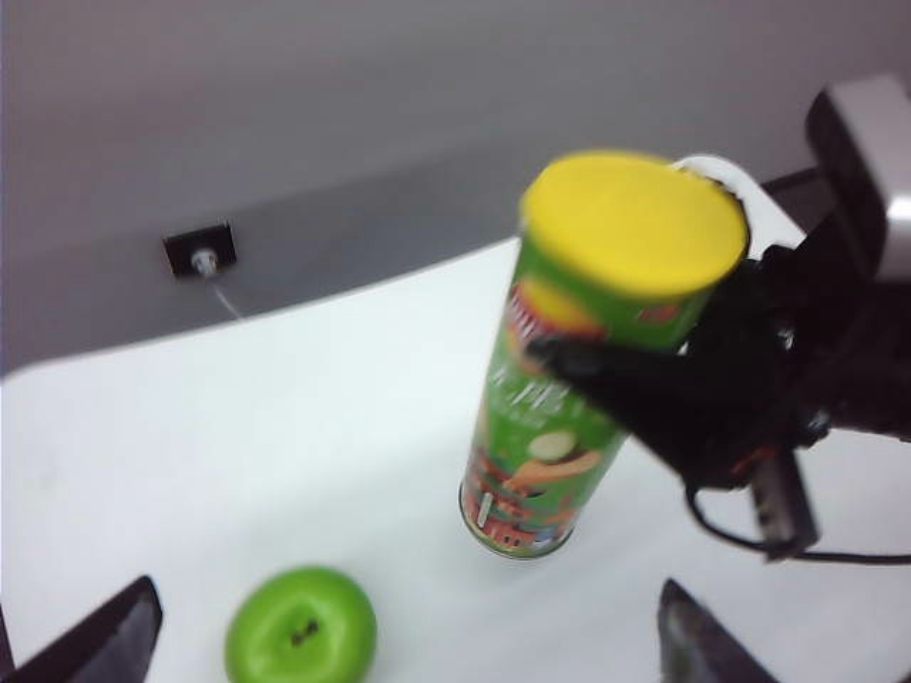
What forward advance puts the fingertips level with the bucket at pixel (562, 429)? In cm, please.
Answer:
The bucket at pixel (562, 429): 14.6 centimetres.
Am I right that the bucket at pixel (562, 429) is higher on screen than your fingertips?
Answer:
Yes.
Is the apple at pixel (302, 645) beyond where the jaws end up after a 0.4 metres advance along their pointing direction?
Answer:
no
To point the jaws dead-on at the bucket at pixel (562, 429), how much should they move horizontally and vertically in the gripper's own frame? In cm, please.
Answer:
It's 4.6 centimetres to the right and 7.7 centimetres down.
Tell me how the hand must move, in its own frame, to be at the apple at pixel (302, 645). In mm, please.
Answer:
The hand-frame displacement from the fingertips to the apple at pixel (302, 645) is 78 millimetres to the left, 220 millimetres down and 152 millimetres forward.
